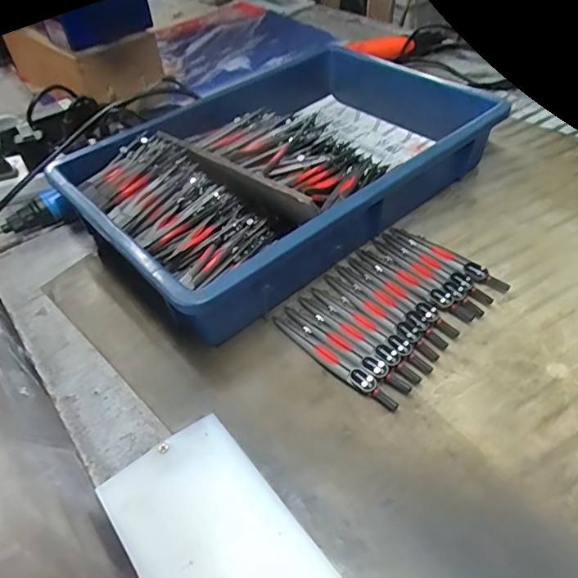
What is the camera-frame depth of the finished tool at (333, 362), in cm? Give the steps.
Edge pixels: (275, 324), (398, 406)
Physical span parallel to the image plane ~ 12.0 cm
Apparent span = sqrt((398 - 275)**2 + (406 - 324)**2) = 148 px
Focal length ~ 480 px
Depth = focal length * physical span / apparent span = 480 * 12.0 / 148 = 38.9 cm
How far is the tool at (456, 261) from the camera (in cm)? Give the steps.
Edge pixels: (395, 228), (508, 291)
Physical span parallel to the image plane ~ 12.5 cm
Apparent span = sqrt((508 - 395)**2 + (291 - 228)**2) = 129 px
Depth = focal length * physical span / apparent span = 480 * 12.5 / 129 = 46.5 cm
